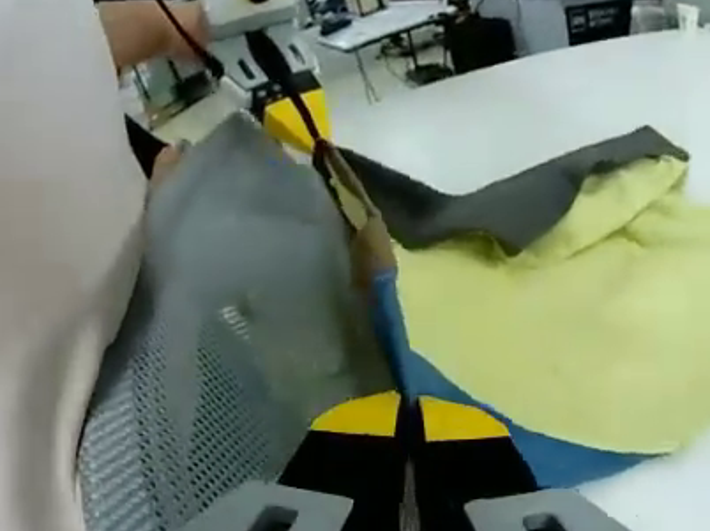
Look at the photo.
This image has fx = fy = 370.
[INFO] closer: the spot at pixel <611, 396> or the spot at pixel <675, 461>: the spot at pixel <675, 461>
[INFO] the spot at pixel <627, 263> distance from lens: 0.24 meters
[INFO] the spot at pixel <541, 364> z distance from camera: 0.22 meters
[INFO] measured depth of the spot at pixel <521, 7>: 1.85 meters
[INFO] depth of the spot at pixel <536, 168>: 0.33 meters
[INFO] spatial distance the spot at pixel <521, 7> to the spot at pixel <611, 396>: 2.61 meters
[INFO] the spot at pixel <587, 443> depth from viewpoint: 0.17 meters
